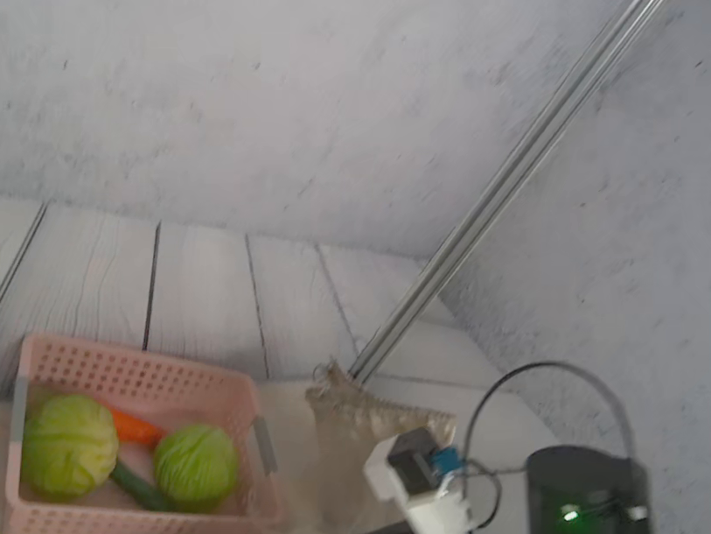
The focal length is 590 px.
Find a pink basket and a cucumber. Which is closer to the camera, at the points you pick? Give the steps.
Pink basket: at (170, 391), depth ~ 75.4 cm
Cucumber: at (135, 486), depth ~ 64.3 cm
Comparison: 64.3 < 75.4
Answer: cucumber
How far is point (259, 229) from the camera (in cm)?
76.6
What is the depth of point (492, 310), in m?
0.962
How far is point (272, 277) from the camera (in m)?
0.833
